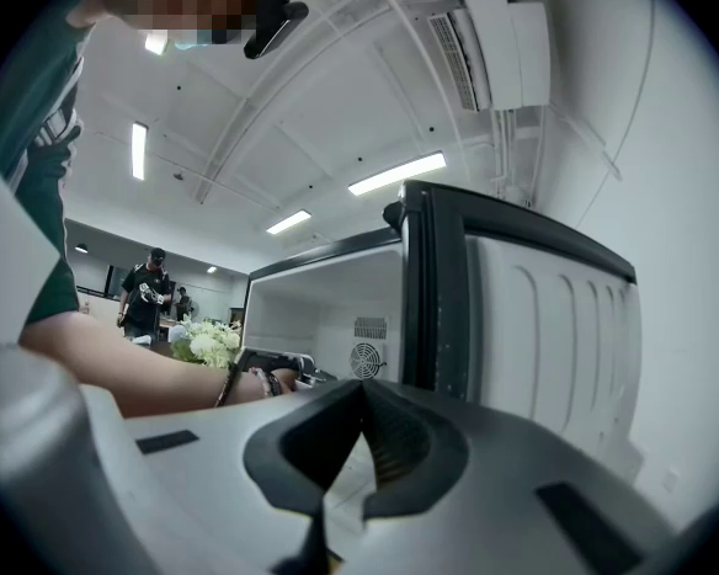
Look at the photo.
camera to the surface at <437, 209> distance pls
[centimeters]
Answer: 10.3 centimeters
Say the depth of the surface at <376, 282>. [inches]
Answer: 10.4 inches
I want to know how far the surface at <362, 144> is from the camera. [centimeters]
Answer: 211.7 centimeters
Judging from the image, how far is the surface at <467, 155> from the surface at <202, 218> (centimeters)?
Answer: 485.4 centimeters
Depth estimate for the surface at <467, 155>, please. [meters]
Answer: 1.887 meters
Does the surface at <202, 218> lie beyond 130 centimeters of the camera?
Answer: yes
